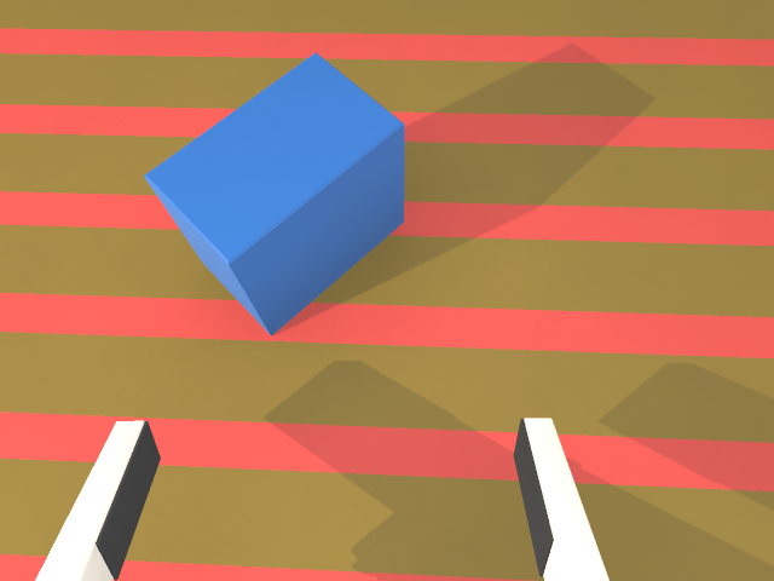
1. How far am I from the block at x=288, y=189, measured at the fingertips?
5.4 centimeters
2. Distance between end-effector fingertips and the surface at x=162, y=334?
6.1 centimeters
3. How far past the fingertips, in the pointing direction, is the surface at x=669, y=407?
1.8 centimeters
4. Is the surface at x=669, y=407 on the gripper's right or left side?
Right
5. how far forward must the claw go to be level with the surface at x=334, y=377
2.6 centimeters
